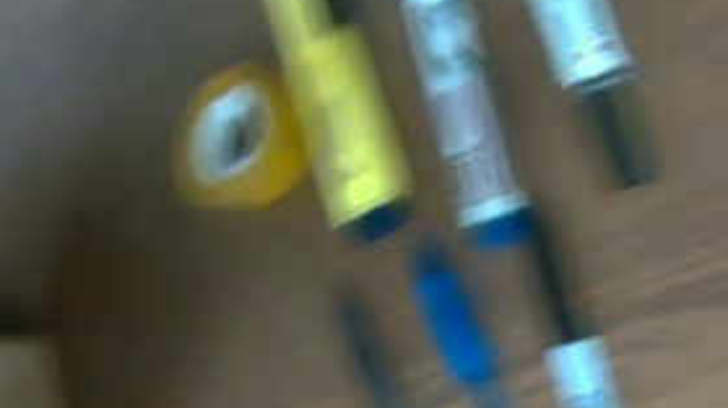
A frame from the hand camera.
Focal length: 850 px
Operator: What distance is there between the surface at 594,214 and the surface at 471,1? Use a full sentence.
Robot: distance from the surface at 594,214 to the surface at 471,1 is roughly 9.7 cm
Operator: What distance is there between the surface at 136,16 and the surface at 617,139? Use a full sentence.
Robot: distance from the surface at 136,16 to the surface at 617,139 is roughly 25.3 cm
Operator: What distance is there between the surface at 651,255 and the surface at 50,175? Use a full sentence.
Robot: distance from the surface at 651,255 to the surface at 50,175 is roughly 31.0 cm
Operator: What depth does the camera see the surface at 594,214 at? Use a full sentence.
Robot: The camera's distance to the surface at 594,214 comes out to 28.7 cm.
